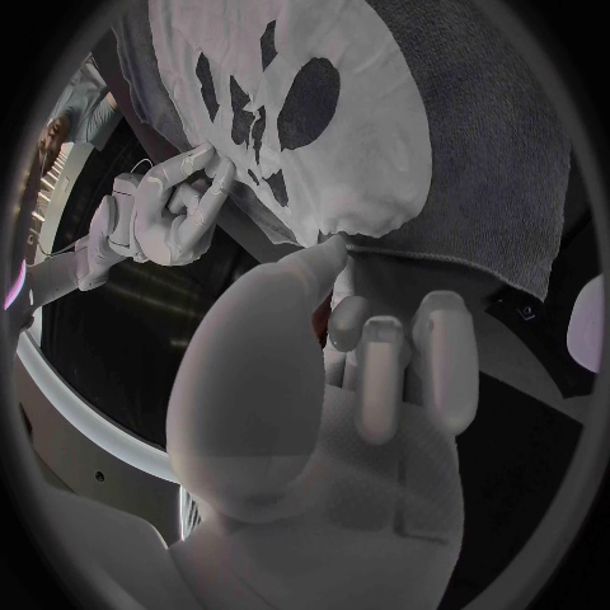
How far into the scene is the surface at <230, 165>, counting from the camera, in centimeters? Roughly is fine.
roughly 15 centimeters
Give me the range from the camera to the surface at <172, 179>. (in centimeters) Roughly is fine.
roughly 14 centimeters
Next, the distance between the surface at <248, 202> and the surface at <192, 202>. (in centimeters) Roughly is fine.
roughly 7 centimeters
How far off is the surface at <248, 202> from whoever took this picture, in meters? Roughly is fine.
roughly 0.21 meters
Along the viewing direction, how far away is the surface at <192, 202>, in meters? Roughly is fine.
roughly 0.17 meters
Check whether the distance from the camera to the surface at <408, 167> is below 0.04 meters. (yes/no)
no
